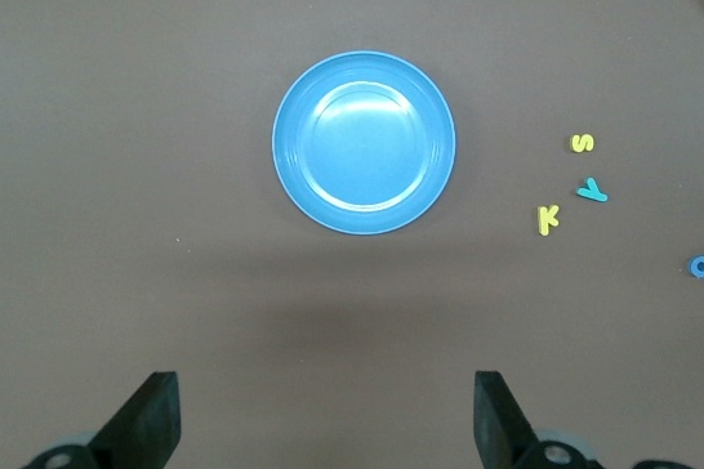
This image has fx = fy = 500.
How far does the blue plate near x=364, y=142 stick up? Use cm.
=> Around 2.0 cm.
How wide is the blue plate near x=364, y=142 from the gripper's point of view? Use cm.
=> Around 19.7 cm.
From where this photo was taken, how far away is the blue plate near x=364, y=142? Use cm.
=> Around 55.7 cm.
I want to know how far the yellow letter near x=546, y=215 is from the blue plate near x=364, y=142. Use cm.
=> Around 22.5 cm.
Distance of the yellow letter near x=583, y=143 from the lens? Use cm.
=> Around 56.4 cm.
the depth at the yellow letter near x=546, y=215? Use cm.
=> Around 57.3 cm.
